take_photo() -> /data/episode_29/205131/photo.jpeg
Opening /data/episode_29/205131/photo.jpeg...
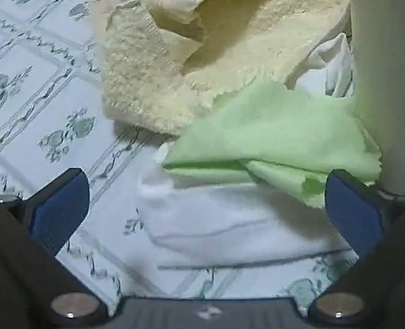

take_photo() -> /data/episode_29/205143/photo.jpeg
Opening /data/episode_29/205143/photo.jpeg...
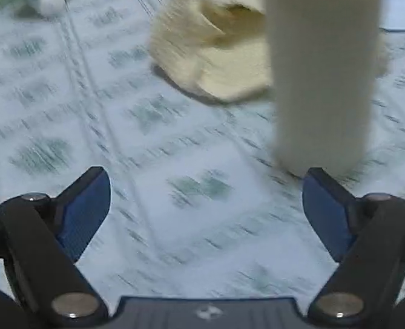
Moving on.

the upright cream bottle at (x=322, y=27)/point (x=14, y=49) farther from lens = point (x=14, y=49)
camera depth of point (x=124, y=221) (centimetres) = 29.2
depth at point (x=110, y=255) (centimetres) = 27.6
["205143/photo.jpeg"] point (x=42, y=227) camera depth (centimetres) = 8.9
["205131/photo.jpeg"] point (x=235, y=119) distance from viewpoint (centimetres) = 18.9
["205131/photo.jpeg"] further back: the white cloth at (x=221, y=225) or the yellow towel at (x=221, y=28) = yellow towel
